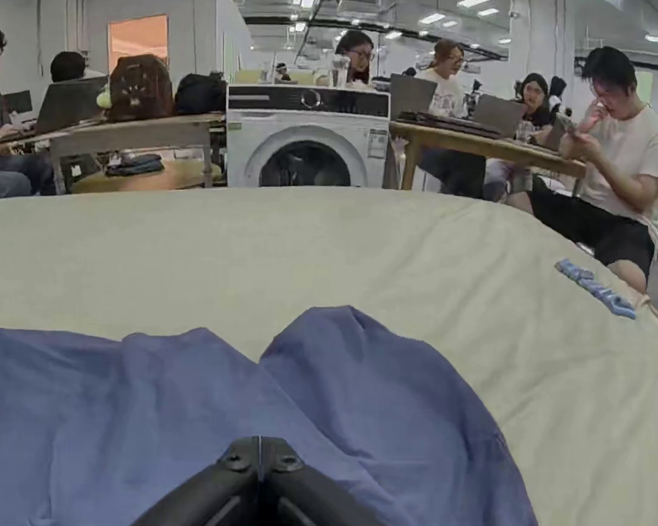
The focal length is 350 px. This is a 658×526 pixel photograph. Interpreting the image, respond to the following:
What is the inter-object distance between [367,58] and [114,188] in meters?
1.47

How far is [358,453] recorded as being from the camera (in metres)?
0.20

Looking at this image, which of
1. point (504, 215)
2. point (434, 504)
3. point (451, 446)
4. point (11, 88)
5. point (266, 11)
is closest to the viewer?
point (434, 504)

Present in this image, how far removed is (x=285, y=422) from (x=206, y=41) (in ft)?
20.29

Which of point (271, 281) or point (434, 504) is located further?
point (271, 281)

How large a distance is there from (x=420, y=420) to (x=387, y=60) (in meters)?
7.87

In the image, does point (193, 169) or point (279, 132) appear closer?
point (279, 132)

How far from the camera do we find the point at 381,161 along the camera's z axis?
1.25m

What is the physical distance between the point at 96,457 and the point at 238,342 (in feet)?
0.55

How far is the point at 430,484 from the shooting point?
0.635ft

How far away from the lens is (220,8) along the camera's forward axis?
470.5 cm

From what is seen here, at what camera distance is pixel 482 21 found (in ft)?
19.08

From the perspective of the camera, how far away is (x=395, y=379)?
267mm

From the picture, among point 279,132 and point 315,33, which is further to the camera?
point 315,33

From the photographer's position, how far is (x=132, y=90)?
3.262 feet

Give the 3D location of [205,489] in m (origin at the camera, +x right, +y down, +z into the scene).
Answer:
(-0.028, 0.056, 0.069)

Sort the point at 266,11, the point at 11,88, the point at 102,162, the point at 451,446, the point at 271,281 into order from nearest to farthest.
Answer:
the point at 451,446 → the point at 271,281 → the point at 102,162 → the point at 11,88 → the point at 266,11

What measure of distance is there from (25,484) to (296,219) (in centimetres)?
56.7

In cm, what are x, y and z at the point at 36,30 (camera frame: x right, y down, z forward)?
(-434.0, -394.6, 332.4)

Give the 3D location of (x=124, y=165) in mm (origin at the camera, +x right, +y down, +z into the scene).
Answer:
(-1070, -549, 1593)

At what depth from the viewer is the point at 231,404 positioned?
21.8 cm

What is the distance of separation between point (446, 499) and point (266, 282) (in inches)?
12.15

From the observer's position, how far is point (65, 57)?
1.31 m
